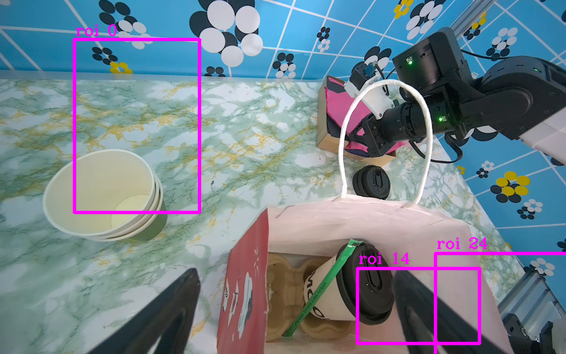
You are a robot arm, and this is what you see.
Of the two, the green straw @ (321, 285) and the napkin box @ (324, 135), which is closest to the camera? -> The green straw sits closer.
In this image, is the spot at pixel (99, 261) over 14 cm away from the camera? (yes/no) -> Yes.
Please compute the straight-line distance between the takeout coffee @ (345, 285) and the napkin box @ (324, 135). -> 31.2 cm
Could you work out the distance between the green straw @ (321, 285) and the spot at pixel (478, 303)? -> It's about 14.7 cm.
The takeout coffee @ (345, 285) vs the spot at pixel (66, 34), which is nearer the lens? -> The takeout coffee @ (345, 285) is nearer.
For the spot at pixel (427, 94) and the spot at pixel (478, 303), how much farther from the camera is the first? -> By about 10.8 cm.
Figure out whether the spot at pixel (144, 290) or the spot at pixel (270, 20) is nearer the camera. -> That would be the spot at pixel (144, 290).
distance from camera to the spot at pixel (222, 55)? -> The spot at pixel (222, 55) sits about 48.8 cm away.
